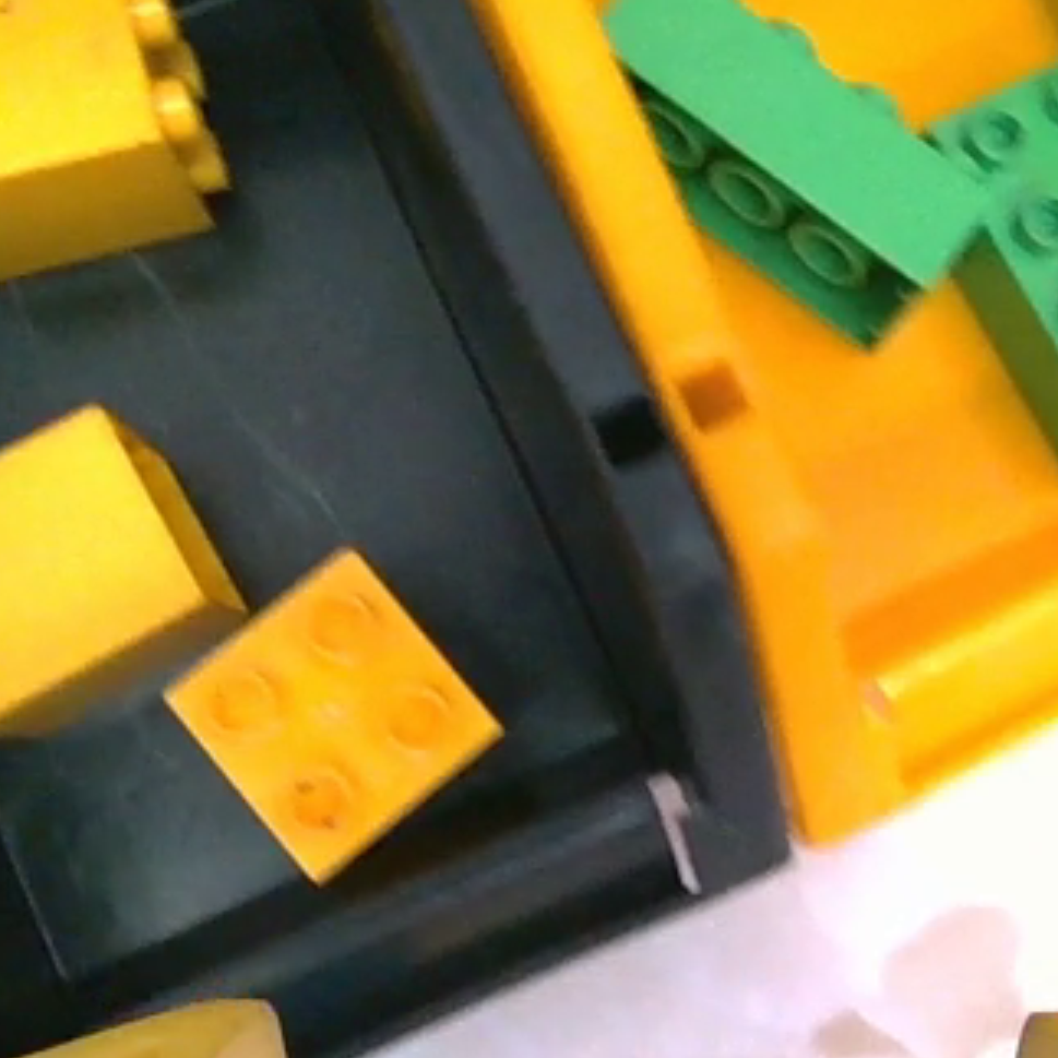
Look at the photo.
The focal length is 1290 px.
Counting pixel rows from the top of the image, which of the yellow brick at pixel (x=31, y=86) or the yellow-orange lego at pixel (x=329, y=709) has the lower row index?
The yellow brick.
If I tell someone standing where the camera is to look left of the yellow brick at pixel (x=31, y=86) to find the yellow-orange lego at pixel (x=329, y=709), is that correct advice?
No.
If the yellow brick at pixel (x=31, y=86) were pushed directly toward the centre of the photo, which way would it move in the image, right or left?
Right.
